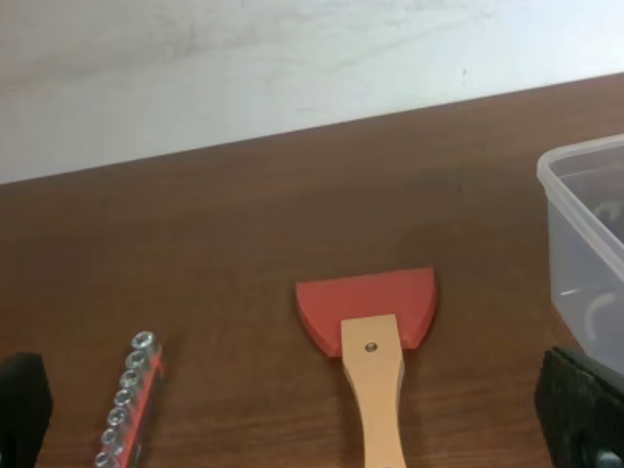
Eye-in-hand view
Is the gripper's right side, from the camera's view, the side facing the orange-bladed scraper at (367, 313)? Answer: Yes
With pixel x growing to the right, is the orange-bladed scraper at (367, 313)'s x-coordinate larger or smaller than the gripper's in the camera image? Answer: Larger
